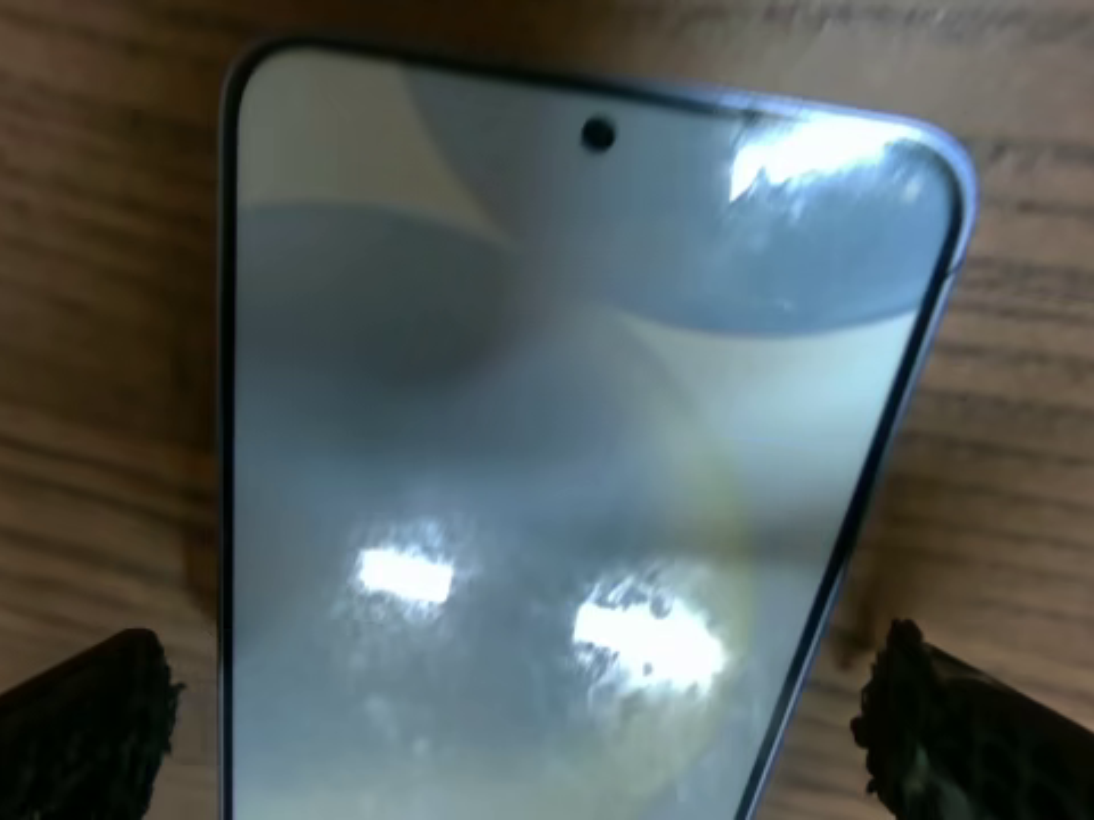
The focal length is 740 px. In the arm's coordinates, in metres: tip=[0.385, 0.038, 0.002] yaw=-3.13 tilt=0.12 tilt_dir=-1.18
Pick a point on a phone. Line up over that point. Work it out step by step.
Phone: at (586, 285)
Spot straight below the gripper: (523, 669)
Gap right in the picture ≈ 0.006 m
Gap up in the picture ≈ 0.050 m
Picture right, in the arm's axes = (cos(yaw), sin(yaw)) = (cos(-3.13), sin(-3.13)) = (-1.000, -0.012)
Picture up, in the arm's axes = (-sin(yaw), cos(yaw)) = (0.012, -1.000)
Move = gap right × picture right + gap up × picture up = 0.006 × (-1.000, -0.012) + 0.050 × (0.012, -1.000) = (-0.005, -0.050) m
Target = tip + move = (0.385, 0.038) + (-0.005, -0.050) = (0.380, -0.012) m
Distance to move = √((-0.005)² + (-0.050)²) = 0.050 m
Lined up before the move (within 0.02 m)? 0.050 ≥ 0.02, so no
